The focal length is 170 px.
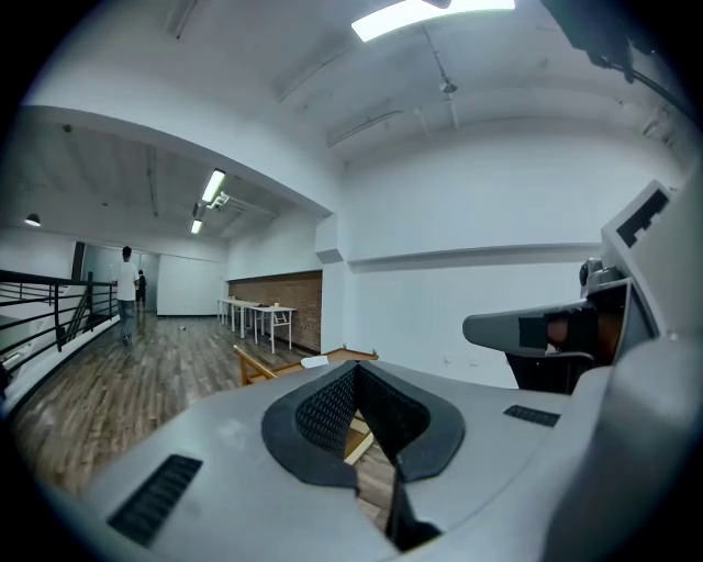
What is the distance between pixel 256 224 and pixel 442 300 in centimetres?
464.0

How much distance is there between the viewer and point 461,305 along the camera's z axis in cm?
149.0

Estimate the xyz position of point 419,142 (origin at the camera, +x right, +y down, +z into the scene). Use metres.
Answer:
(0.812, -1.759, 1.678)

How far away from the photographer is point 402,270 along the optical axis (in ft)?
6.177

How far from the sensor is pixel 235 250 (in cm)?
484.6

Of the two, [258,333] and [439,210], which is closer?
[439,210]

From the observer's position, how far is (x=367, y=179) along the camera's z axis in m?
2.067

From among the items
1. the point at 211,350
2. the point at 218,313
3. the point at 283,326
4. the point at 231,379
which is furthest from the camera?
the point at 218,313

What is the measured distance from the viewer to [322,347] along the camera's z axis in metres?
2.223

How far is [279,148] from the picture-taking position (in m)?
1.380

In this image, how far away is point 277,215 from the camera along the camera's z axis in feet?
11.150

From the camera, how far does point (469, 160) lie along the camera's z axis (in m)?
1.348

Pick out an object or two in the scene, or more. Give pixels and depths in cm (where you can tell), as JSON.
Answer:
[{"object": "slipper", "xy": [314, 361]}, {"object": "cart", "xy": [258, 366], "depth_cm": 45.0}]

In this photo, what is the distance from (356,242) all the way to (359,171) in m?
1.086

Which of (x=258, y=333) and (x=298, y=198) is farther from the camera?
(x=258, y=333)

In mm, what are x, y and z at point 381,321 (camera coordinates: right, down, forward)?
(325, 494, 1974)

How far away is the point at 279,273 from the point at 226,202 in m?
1.816

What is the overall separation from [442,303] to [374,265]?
932 mm
